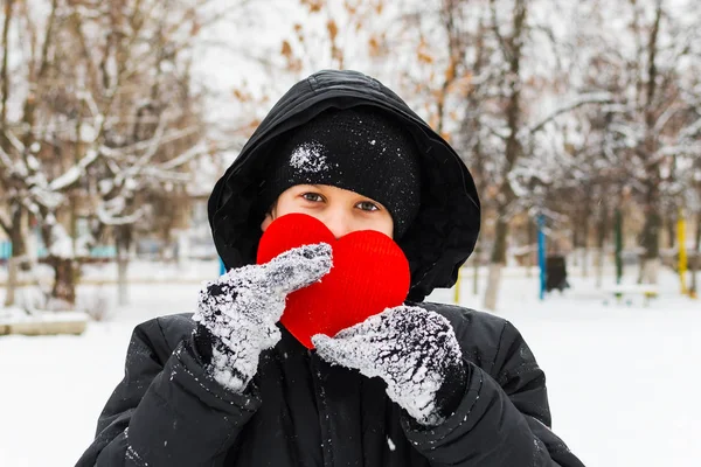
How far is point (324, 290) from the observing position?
4.01ft

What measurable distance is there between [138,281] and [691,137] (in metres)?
18.8

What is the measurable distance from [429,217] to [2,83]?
1310 cm

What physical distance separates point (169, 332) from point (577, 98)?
13.8 meters

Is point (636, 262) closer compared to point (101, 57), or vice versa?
point (101, 57)

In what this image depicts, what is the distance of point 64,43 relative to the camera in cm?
1351

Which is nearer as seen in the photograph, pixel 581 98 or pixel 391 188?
pixel 391 188

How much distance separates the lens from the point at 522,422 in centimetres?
117

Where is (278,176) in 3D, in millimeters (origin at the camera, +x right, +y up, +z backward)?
(-173, 136, -1471)

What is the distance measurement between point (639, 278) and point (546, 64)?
28.2ft

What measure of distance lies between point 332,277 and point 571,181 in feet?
52.4

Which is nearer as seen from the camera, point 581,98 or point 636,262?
point 581,98

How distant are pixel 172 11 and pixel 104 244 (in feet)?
46.6

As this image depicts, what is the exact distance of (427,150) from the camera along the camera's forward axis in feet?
5.34

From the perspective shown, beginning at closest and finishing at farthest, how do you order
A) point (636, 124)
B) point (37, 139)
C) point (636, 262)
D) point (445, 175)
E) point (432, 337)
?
point (432, 337)
point (445, 175)
point (37, 139)
point (636, 124)
point (636, 262)

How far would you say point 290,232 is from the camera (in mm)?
1245

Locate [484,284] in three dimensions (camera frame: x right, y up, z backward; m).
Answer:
(5.42, -2.06, -24.80)

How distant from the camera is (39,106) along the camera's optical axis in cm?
1370

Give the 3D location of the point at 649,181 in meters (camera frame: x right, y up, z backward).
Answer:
(7.74, 1.35, -15.88)

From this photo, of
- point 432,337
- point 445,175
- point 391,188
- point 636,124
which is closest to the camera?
point 432,337

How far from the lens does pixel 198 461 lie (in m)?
1.10

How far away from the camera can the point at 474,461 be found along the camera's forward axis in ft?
3.61

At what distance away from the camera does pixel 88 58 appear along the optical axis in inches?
482
